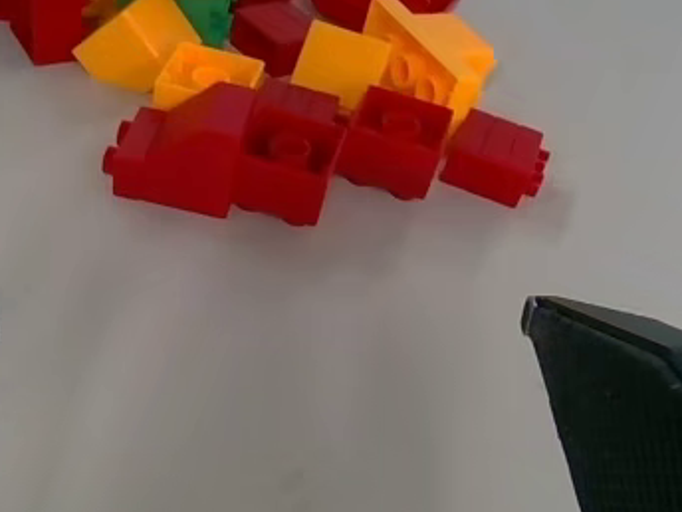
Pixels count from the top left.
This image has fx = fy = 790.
Out of the surface at x=478, y=128 and the surface at x=288, y=247, the one further from the camera is the surface at x=478, y=128.
In camera coordinates, the surface at x=228, y=135 has a depth of 22.4 centimeters.
The estimated distance from the surface at x=478, y=128 to the surface at x=70, y=489 is 18.5 centimeters.
Of the surface at x=316, y=181 and the surface at x=70, y=489, the one in front from the camera's view is the surface at x=70, y=489.
In this image, the depth of the surface at x=60, y=133 is roughly 25.4 centimeters.
